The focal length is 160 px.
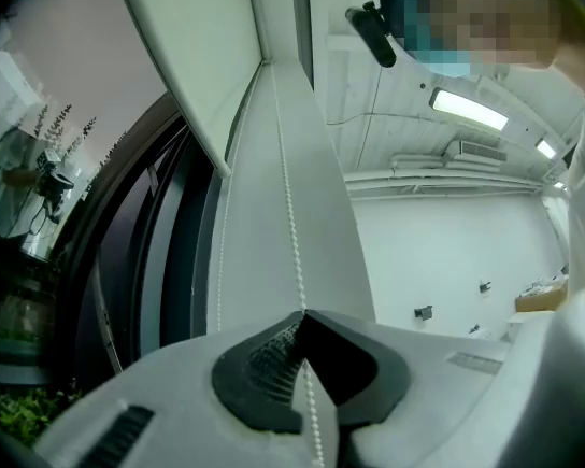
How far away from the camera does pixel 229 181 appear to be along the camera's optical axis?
28.5 cm

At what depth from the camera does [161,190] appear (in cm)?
19.5

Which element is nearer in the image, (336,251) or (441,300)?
(336,251)

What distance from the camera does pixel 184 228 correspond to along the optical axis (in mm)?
212

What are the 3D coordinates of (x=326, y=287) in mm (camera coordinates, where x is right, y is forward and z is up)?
(43, 198, -69)

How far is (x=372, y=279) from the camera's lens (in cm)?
151.5

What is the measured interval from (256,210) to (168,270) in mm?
158

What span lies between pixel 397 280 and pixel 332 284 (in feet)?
5.579

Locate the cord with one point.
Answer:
(290, 210)

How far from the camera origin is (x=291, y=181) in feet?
0.882

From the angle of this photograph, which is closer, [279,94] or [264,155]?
[264,155]

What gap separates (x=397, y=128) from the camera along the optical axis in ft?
4.237

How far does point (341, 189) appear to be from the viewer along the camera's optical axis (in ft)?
0.830

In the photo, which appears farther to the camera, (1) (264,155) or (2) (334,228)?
(1) (264,155)

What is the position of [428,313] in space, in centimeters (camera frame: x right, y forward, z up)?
(137.7, 124.7, -81.0)

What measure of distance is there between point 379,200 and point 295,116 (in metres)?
1.844

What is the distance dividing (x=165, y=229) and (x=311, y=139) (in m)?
0.310

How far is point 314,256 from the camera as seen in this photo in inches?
8.49
